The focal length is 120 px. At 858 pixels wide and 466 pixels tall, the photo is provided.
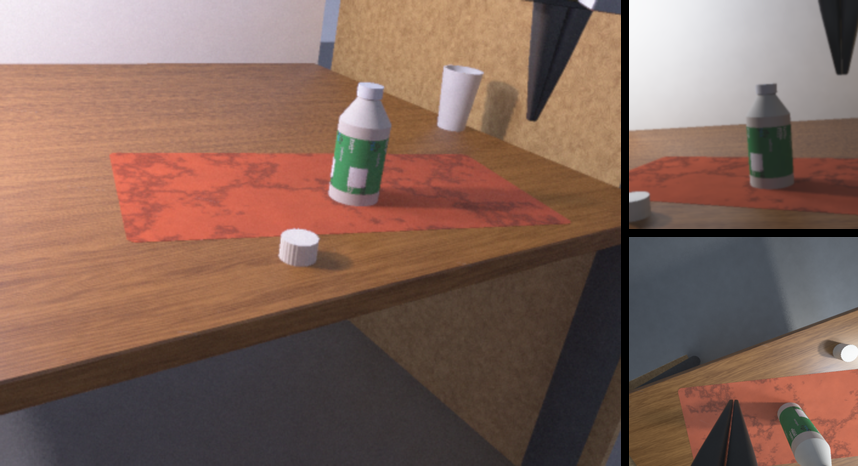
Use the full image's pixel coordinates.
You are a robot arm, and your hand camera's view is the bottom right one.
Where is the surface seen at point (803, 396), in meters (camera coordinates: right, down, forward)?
(0.150, 0.112, 0.293)

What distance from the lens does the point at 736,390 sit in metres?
0.286

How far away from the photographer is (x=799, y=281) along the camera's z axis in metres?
0.841

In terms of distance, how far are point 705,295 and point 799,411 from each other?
2.903ft

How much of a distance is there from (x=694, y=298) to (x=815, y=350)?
864mm

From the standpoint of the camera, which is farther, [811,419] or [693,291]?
[693,291]

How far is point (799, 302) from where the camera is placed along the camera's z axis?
2.850ft

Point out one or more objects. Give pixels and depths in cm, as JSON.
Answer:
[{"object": "cap", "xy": [845, 352], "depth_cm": 25.1}, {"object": "bottle", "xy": [803, 437], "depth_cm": 20.5}]

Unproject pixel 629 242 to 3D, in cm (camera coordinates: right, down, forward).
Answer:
(-74.5, -71.8, 77.4)

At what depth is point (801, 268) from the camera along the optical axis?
0.826 m

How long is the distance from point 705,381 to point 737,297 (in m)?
0.738

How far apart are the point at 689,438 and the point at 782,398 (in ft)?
0.867

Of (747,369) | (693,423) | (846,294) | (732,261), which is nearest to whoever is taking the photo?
(747,369)

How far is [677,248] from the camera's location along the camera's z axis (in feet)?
2.584

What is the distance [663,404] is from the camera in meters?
0.290

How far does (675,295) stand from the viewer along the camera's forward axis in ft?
2.764

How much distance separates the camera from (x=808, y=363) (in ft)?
0.911
